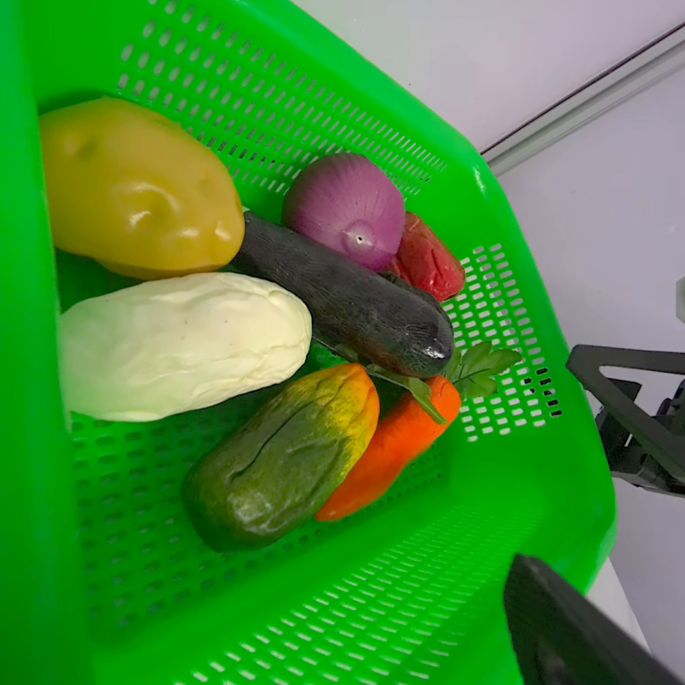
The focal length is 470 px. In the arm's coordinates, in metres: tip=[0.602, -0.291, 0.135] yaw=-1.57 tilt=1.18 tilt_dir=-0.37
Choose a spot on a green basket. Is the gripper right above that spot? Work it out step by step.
Green basket: pixel (342, 632)
Spot straight below the gripper: (81, 613)
Error right in the picture ≈ 0.088 m
Error up in the picture ≈ -0.005 m
Picture right, in the arm's axes = (cos(yaw), sin(yaw)) = (cos(-1.57), sin(-1.57)) = (0.001, -1.000)
Picture up, in the arm's axes = (-sin(yaw), cos(yaw)) = (1.000, 0.001)
Move = error right · picture right + error up · picture up = 0.088 · (0.001, -1.000) + (-0.005) · (1.000, 0.001) = (-0.005, -0.088) m
New position = tip + move = (0.602, -0.291) + (-0.005, -0.088) = (0.597, -0.379) m
Distance to move = √((-0.005)² + (-0.088)²) = 0.088 m
Lined up (within 0.02 m)? 0.088 ≥ 0.02, so no
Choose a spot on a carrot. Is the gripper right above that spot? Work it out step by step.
Carrot: pixel (406, 430)
Spot straight below the gripper: (81, 613)
Error right in the picture ≈ 0.160 m
Error up in the picture ≈ 0.090 m
Picture right, in the arm's axes = (cos(yaw), sin(yaw)) = (cos(-1.57), sin(-1.57)) = (0.001, -1.000)
Picture up, in the arm's axes = (-sin(yaw), cos(yaw)) = (1.000, 0.001)
Move = error right · picture right + error up · picture up = 0.160 · (0.001, -1.000) + 0.090 · (1.000, 0.001) = (0.090, -0.160) m
New position = tip + move = (0.602, -0.291) + (0.090, -0.160) = (0.692, -0.451) m
Distance to move = √(0.090² + (-0.160)²) = 0.184 m
Lined up (within 0.02 m)? 0.184 ≥ 0.02, so no
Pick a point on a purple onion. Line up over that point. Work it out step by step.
Purple onion: pixel (342, 201)
Spot straight below the gripper: (81, 613)
Error right in the picture ≈ 0.078 m
Error up in the picture ≈ 0.185 m
Picture right, in the arm's axes = (cos(yaw), sin(yaw)) = (cos(-1.57), sin(-1.57)) = (0.001, -1.000)
Picture up, in the arm's axes = (-sin(yaw), cos(yaw)) = (1.000, 0.001)
Move = error right · picture right + error up · picture up = 0.078 · (0.001, -1.000) + 0.185 · (1.000, 0.001) = (0.185, -0.078) m
New position = tip + move = (0.602, -0.291) + (0.185, -0.078) = (0.787, -0.369) m
Distance to move = √(0.185² + (-0.078)²) = 0.201 m
Lined up already (within 0.02 m)? 0.201 ≥ 0.02, so no
